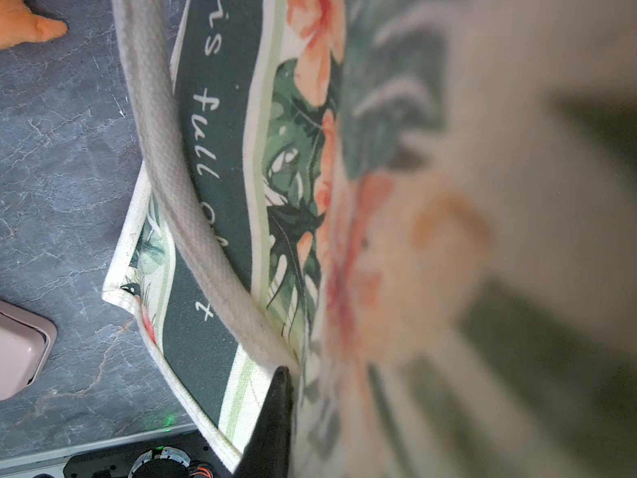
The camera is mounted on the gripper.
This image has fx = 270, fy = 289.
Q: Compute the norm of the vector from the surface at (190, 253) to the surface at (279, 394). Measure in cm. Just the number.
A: 7.0
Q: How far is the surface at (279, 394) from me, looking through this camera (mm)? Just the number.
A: 79
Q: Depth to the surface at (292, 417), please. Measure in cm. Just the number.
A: 7.5
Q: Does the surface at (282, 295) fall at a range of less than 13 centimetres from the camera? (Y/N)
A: Y
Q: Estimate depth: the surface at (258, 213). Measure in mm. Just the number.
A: 107
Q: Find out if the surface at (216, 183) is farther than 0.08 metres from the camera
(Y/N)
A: Y
